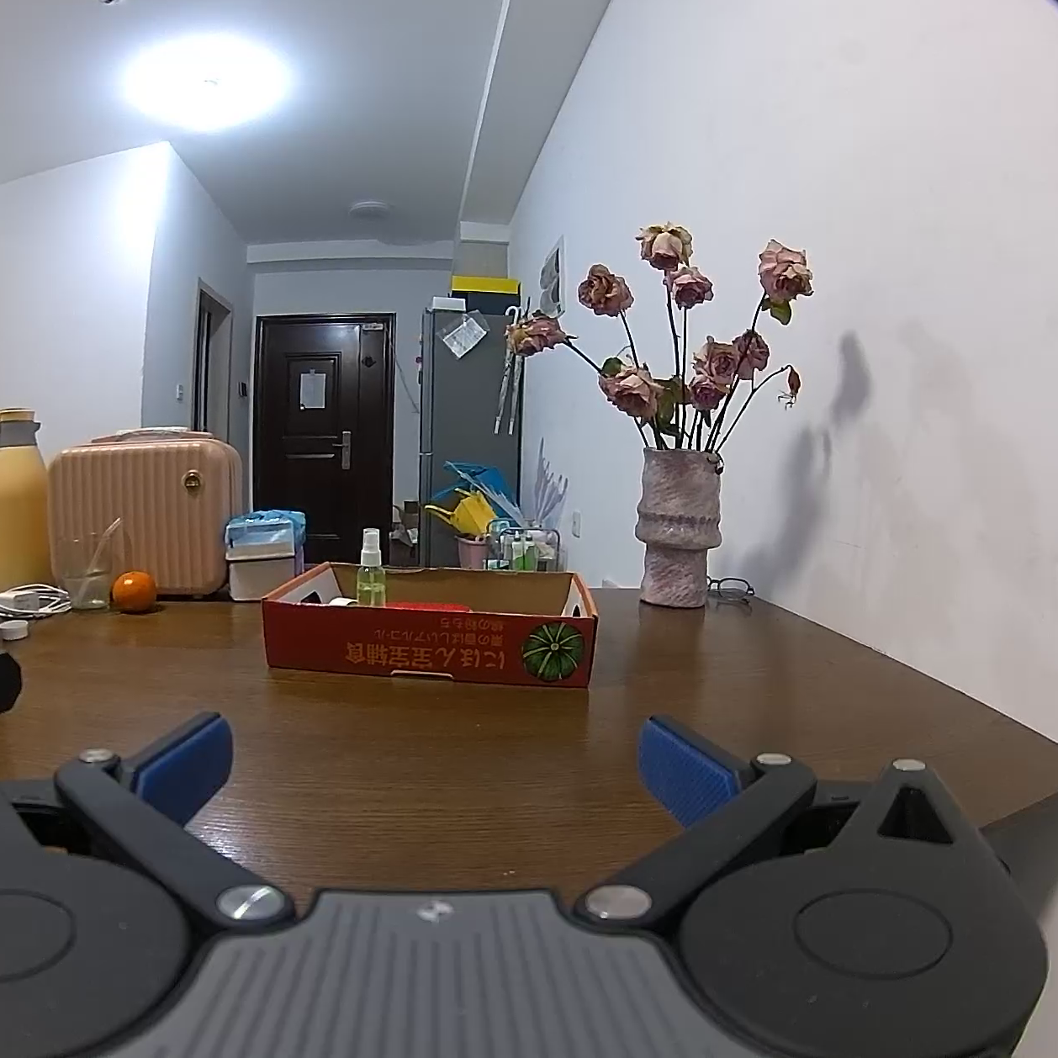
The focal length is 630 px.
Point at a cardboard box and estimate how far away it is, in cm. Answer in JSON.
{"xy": [526, 631], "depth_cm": 57.4}
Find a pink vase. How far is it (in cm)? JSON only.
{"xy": [680, 483], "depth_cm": 86.2}
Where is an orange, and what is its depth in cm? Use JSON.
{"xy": [134, 589], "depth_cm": 79.5}
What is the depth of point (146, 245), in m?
2.671
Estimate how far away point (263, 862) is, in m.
0.310
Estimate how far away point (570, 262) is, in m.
2.252
